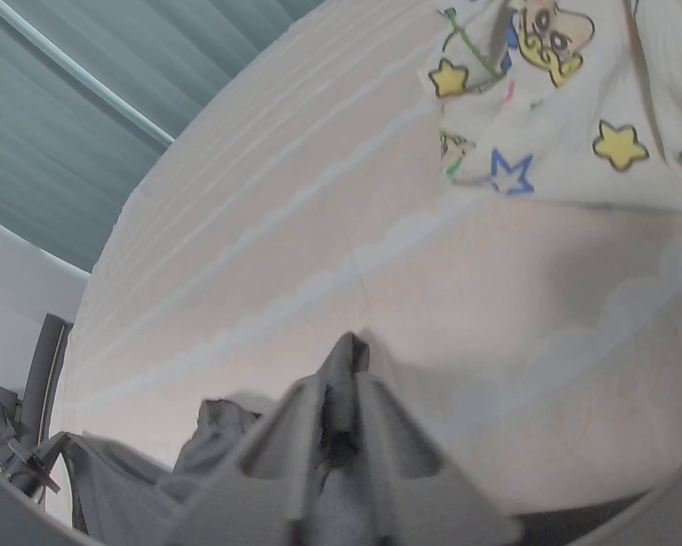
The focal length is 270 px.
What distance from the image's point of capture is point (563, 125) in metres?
0.073

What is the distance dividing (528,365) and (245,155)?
32.5cm

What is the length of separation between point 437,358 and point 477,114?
10.7 centimetres

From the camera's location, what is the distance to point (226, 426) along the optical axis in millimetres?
125

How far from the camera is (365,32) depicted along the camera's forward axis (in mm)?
266

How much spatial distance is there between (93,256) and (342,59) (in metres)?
2.424

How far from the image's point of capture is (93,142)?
1.006 meters

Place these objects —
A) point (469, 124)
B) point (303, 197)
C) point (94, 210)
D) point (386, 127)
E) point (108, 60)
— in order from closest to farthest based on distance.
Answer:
point (469, 124), point (386, 127), point (303, 197), point (108, 60), point (94, 210)

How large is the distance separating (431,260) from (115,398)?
38.0 centimetres

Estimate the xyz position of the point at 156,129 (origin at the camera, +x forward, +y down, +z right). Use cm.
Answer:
(108.4, -71.3, -95.4)

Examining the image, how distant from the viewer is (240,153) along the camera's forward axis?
1.008 ft

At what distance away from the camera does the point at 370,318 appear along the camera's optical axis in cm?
11.8

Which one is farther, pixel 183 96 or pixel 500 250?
pixel 183 96

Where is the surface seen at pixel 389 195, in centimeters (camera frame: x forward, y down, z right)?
(13.9, -4.1, 2.6)

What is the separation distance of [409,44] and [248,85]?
0.473m

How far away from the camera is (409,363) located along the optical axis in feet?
0.333

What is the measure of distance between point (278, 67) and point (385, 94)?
392mm

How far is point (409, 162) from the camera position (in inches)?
5.48

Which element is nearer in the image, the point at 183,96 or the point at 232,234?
the point at 232,234

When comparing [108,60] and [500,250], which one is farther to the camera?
[108,60]

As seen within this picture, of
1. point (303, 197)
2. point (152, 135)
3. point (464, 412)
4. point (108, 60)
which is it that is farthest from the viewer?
point (152, 135)

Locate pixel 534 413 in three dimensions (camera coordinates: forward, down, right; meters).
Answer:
(0.070, 0.045, 0.060)

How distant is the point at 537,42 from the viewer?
6.9 centimetres
